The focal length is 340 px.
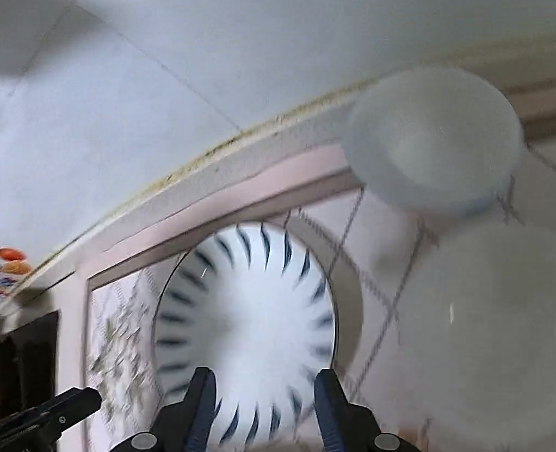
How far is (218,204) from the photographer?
1.106ft

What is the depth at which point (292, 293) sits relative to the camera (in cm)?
25.6

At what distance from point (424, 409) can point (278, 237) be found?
171mm

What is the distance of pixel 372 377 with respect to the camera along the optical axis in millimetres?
200

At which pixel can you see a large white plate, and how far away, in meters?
(500, 336), 0.168 meters

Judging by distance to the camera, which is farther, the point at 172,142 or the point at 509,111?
the point at 172,142

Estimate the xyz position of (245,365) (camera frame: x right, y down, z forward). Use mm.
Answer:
(-26, 111, 254)

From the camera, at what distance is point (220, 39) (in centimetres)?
20.2

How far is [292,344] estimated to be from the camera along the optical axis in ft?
0.787

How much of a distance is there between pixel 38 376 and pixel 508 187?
0.698 metres

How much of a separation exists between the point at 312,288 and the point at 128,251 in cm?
26.3

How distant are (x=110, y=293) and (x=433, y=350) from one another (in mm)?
381

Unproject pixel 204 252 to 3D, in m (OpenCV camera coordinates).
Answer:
(-0.066, 0.023, 0.296)

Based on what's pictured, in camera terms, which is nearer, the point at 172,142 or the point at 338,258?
the point at 338,258

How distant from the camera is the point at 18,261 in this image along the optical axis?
1.477 feet

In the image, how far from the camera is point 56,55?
0.177 meters

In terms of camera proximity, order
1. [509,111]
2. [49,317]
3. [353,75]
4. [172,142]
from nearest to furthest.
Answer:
[509,111], [353,75], [172,142], [49,317]

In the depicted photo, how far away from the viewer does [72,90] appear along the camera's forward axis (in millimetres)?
210
